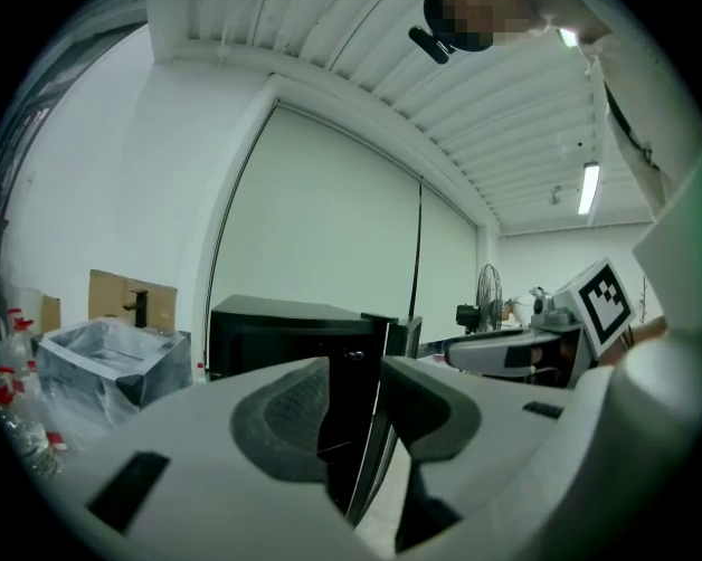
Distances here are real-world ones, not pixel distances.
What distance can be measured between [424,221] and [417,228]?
0.167 metres

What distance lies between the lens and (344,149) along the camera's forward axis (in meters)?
1.242

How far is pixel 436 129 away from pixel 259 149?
1.761m

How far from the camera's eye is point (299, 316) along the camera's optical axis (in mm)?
306

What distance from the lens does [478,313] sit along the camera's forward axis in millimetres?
1014

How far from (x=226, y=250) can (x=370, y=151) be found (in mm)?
1510

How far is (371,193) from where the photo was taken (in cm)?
138.3

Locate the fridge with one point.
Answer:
[274,339]

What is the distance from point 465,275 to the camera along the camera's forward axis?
2.366 m

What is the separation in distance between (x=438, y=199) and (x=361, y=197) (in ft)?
4.293

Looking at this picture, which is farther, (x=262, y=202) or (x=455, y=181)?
(x=455, y=181)

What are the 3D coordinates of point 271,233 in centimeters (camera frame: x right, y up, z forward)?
(-50.2, 29.7, 98.0)

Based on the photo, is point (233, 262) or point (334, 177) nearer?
point (233, 262)

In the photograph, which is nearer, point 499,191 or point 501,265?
point 499,191

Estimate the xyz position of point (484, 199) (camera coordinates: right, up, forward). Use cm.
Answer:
(229.9, 139.0, 227.2)

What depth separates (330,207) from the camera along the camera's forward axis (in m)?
1.185

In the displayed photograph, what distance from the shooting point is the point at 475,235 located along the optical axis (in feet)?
8.698

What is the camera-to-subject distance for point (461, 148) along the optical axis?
1.469 m
